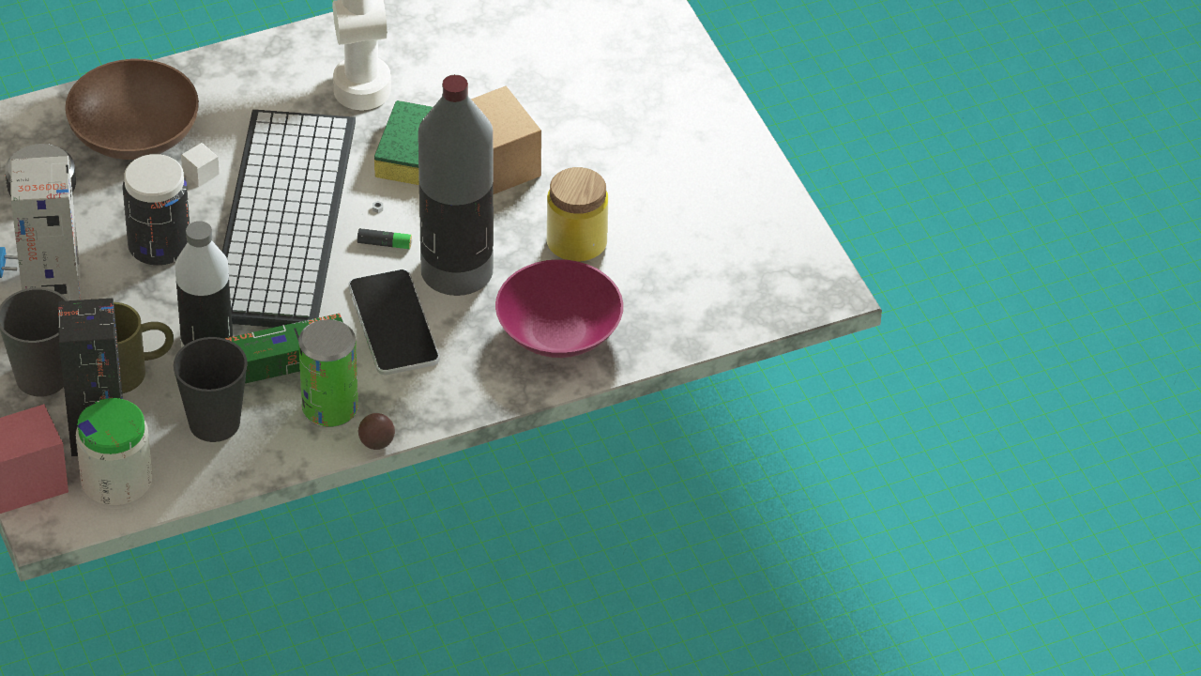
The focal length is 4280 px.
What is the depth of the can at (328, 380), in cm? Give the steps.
Physical span ≈ 13.2 cm
Edge pixels: (326, 319), (331, 426)
Span in pixels = √((331 − 326)² + (426 − 319)²) = 107 px
Depth = focal length × physical span / span in pixels = 4280 × 13.2 / 107 = 528.0 cm
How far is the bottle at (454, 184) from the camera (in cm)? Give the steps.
Physical span ≈ 8.6 cm
Edge pixels: (419, 184), (493, 184)
Span in pixels = 493 − 419 = 74 px
Depth = focal length × physical span / span in pixels = 4280 × 8.6 / 74 = 497.4 cm
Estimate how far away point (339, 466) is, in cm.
496.7
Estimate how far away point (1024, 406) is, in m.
6.21
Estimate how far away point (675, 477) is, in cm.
610.9
